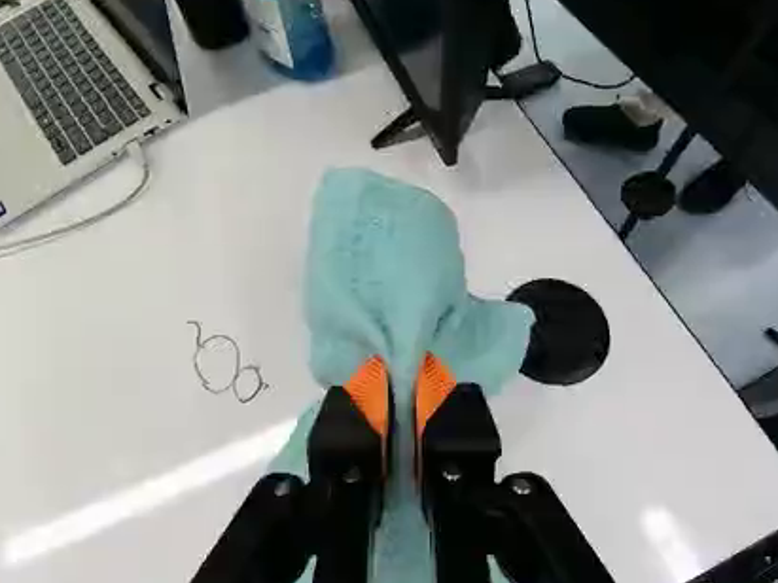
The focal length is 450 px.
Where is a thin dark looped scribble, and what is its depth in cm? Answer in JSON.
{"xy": [231, 368], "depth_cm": 36.9}
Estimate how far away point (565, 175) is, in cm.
42.7
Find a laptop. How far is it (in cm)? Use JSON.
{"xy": [59, 88], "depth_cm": 49.5}
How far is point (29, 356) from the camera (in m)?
0.38
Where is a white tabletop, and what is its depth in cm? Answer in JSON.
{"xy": [59, 426], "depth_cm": 35.6}
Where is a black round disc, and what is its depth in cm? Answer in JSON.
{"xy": [559, 332], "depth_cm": 36.5}
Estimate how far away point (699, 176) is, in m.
1.27
